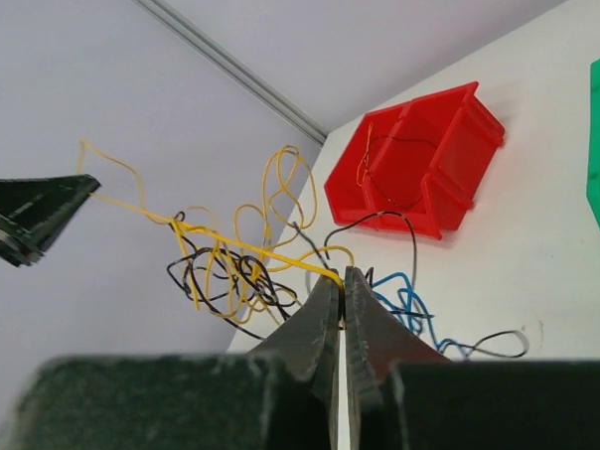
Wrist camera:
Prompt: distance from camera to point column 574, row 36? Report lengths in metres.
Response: 0.487

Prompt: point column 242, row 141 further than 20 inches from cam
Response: Yep

